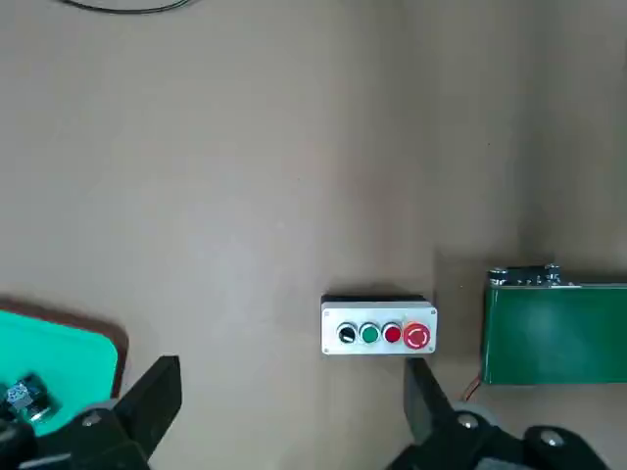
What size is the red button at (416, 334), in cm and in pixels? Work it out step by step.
True size ≈ 3.8 cm
Opposite edges: (416, 322), (416, 349)
Size in the image = 349 − 322 = 27 px
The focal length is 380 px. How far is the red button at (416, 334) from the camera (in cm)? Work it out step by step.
Distance = focal length × true size ÷ size in the image = 380 × 3.8 ÷ 27 = 53.5 cm
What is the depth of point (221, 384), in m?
0.64
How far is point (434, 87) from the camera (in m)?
0.57
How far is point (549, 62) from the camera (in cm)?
57.1
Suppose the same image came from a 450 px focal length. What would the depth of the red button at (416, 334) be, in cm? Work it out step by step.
Distance = focal length × true size ÷ size in the image = 450 × 3.8 ÷ 27 = 63.3 cm
